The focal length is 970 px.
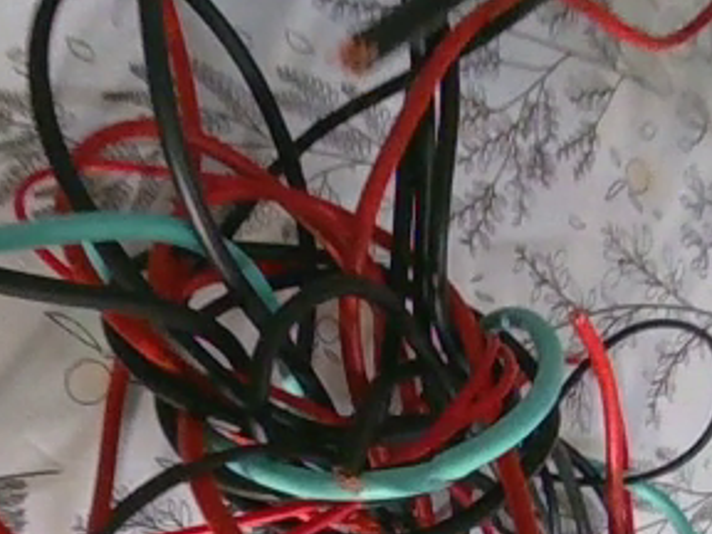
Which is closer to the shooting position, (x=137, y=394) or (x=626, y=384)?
(x=137, y=394)

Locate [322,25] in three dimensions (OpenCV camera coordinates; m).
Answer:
(-0.007, -0.049, 0.202)

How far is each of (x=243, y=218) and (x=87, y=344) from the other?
0.037 metres

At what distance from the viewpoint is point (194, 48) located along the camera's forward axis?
0.597ft

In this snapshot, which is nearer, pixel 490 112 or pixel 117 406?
pixel 117 406

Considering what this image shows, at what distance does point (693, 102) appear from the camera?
280 millimetres

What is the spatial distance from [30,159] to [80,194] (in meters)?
0.021

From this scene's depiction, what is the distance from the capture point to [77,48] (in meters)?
0.167

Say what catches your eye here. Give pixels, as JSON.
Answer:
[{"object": "knot", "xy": [396, 473]}]

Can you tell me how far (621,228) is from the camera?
25.5 centimetres

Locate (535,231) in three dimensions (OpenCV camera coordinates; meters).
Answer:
(0.041, -0.008, 0.235)

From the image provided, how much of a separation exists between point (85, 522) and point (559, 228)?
5.36 inches

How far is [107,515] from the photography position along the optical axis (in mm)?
144

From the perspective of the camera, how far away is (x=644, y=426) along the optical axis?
9.93 inches

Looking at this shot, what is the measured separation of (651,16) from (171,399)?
19.2 cm

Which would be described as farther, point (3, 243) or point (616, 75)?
point (616, 75)

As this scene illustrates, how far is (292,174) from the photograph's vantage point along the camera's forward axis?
18.6 centimetres

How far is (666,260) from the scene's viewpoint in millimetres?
265
